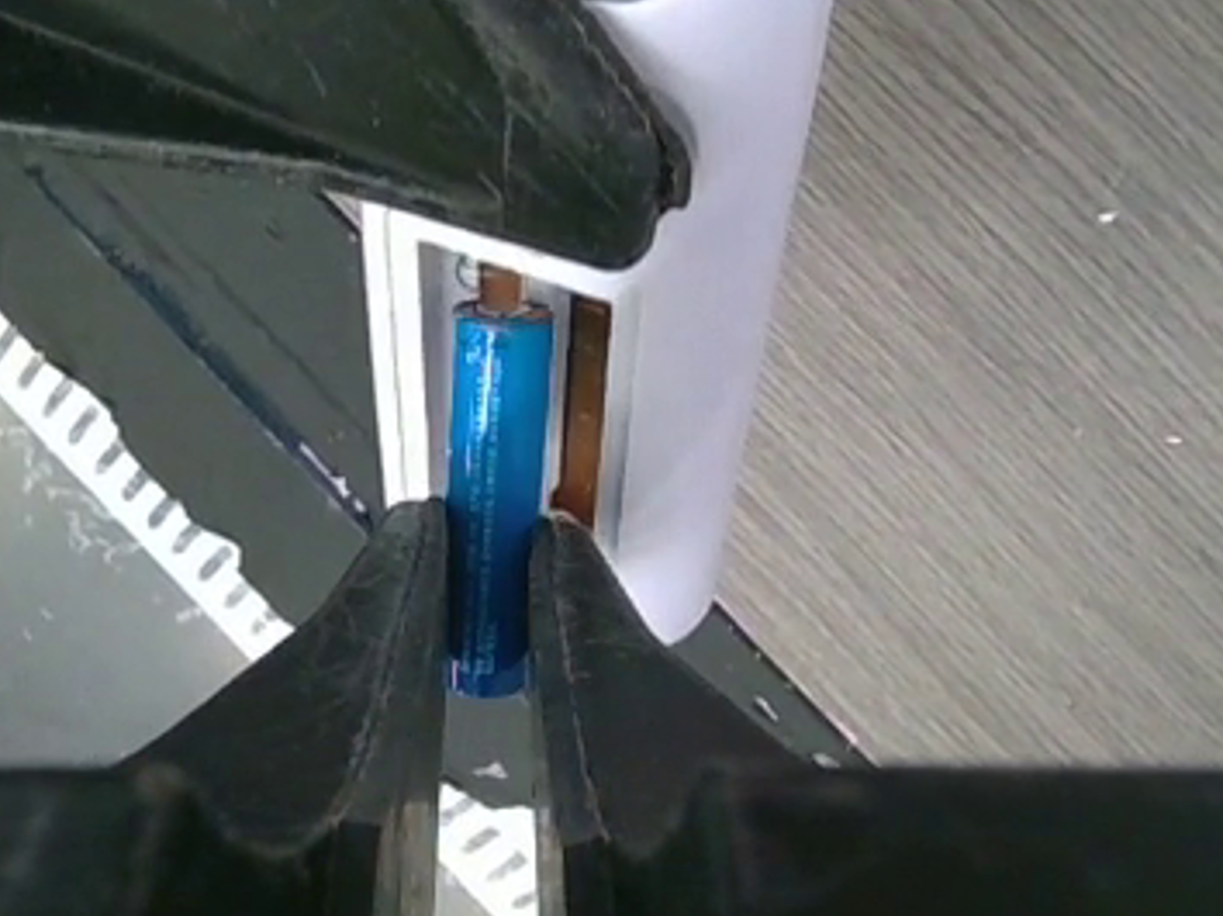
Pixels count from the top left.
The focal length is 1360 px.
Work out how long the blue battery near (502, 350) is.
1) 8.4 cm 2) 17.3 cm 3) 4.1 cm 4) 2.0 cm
3
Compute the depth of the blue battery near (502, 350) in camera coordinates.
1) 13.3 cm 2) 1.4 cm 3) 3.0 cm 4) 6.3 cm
1
